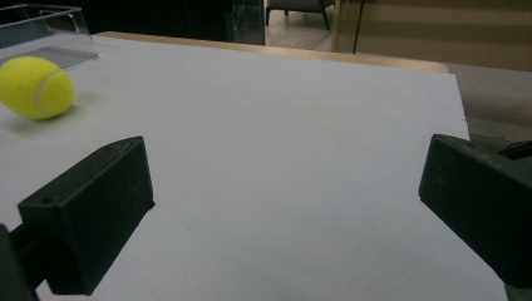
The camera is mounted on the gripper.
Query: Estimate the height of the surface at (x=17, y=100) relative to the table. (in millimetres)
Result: about 37 mm
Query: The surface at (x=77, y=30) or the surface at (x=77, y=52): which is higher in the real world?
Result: the surface at (x=77, y=30)
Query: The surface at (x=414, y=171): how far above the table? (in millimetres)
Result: about 0 mm
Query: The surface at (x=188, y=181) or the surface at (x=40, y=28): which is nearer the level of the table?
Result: the surface at (x=188, y=181)
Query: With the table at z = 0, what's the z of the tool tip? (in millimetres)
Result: about 73 mm
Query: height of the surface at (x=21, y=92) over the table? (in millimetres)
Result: about 44 mm
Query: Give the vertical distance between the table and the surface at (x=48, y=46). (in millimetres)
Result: about 46 mm
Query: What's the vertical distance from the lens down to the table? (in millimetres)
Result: about 147 mm
